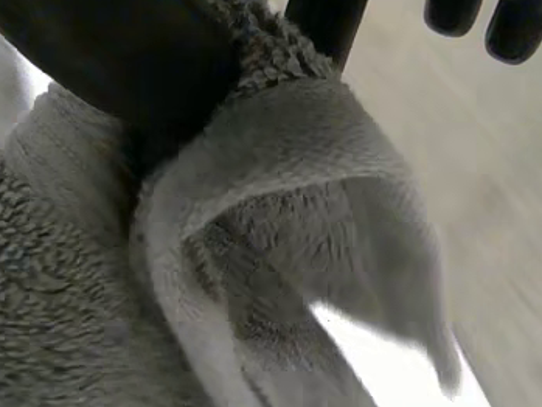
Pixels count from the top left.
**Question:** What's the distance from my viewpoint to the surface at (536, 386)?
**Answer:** About 24 in.

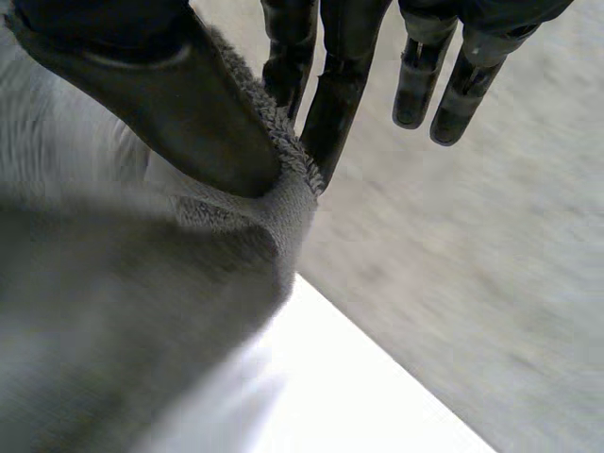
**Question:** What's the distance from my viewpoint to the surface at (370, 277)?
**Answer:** About 20 in.

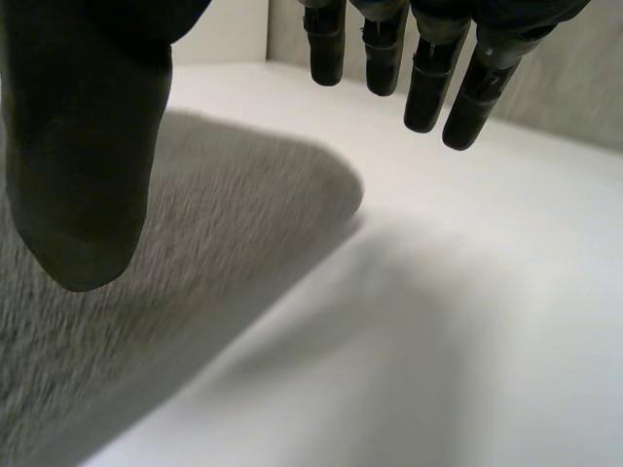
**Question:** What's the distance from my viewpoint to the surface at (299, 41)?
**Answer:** About 34 in.

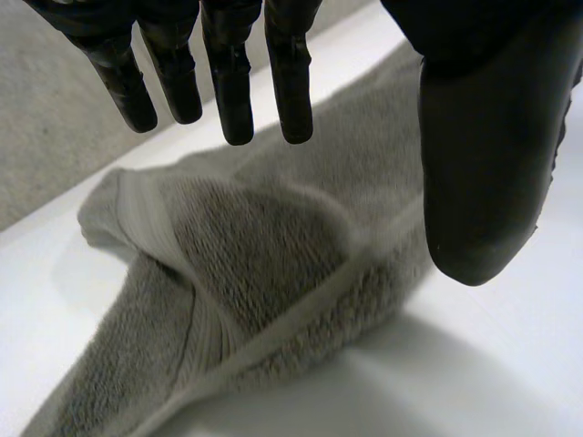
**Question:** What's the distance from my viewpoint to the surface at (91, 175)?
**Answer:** About 26 in.

